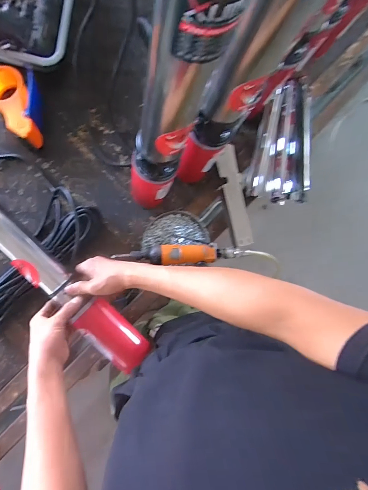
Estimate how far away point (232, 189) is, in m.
0.601
